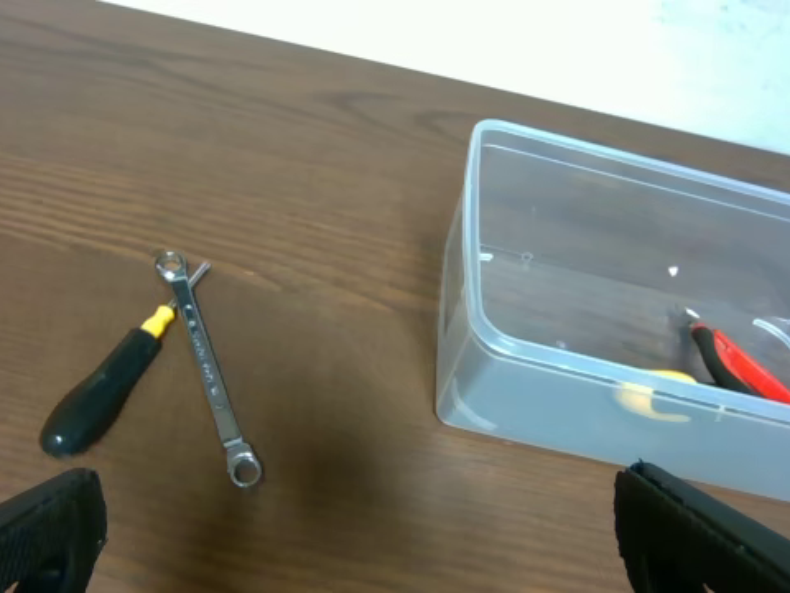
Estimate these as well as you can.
Query: Please estimate the fingertips' distance from the slim silver wrench at (x=170, y=262). I need it in millimetres. Tell me briefly.
Result: Roughly 298 millimetres.
Query: How far sideways must you move the gripper to be aligned with the container at (x=609, y=244)? I need it in millimetres. Tell me briefly.
Result: 183 millimetres to the right, approximately.
Query: How far away along the pointing direction is the screwdriver at (x=83, y=417) from the gripper fingertips? I need it in millimetres. Tell me briefly.
Result: 140 millimetres from the fingertips.
Query: Would a 100 millimetres advance of the TCP along its approach vector fall short of the container at (x=609, y=244)? Answer yes or no.
Result: yes
Query: Which way is the screwdriver at (x=83, y=417) from the gripper, left or right? Tell me briefly.
Result: left
